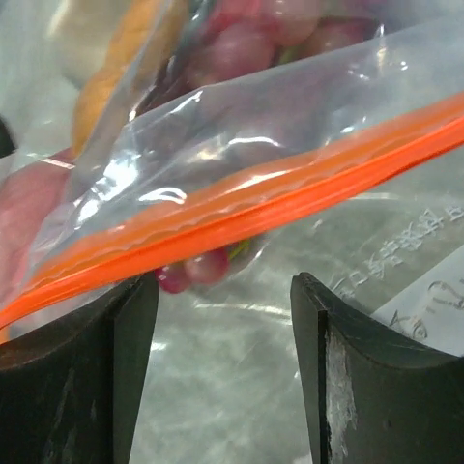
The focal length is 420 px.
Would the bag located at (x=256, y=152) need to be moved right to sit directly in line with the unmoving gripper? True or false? false
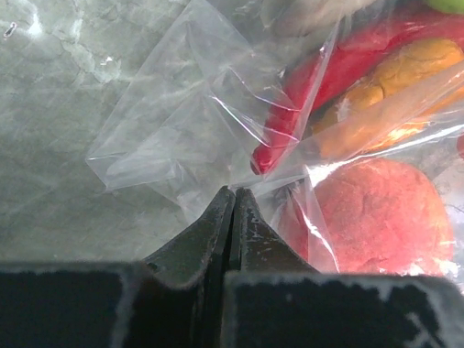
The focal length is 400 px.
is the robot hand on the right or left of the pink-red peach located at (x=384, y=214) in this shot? left
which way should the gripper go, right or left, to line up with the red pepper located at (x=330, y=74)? right
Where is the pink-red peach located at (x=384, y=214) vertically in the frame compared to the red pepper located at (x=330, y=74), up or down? down
